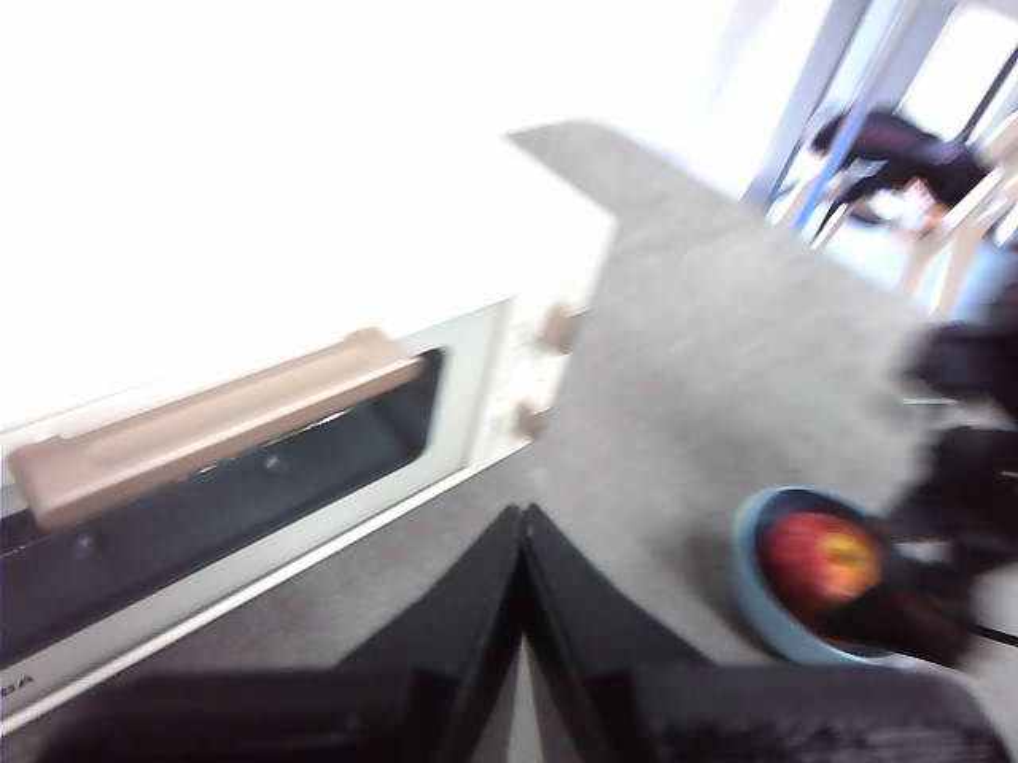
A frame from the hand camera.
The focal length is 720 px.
Operator: Between the bowl and the handle, which is nearer the lens?
Robot: handle
